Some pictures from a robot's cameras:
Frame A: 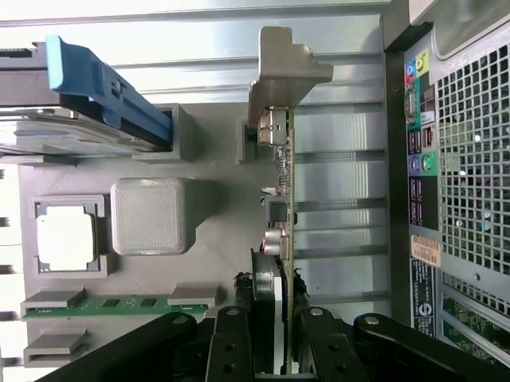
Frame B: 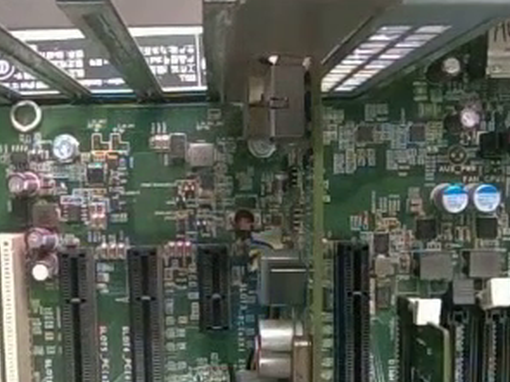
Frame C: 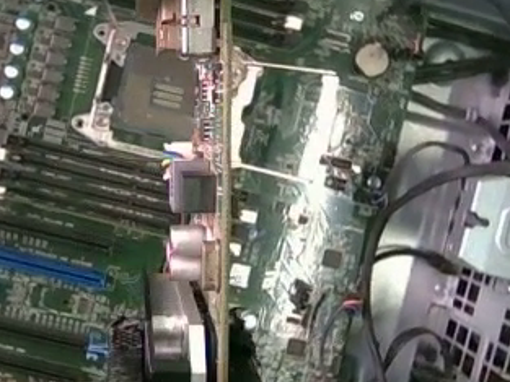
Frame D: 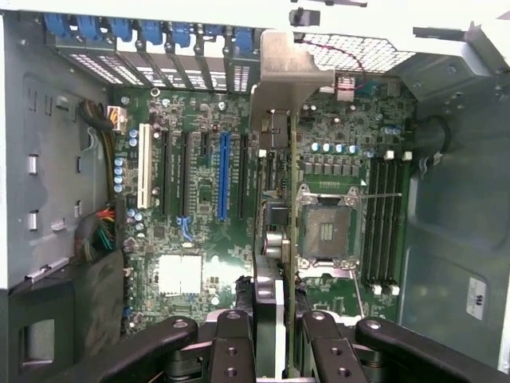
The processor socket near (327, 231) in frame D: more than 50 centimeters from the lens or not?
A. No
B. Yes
A. No
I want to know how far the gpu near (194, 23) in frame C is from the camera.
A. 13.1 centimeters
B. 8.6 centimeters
A. 13.1 centimeters
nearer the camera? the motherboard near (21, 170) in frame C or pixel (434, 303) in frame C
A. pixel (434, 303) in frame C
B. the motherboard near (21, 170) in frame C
B. the motherboard near (21, 170) in frame C
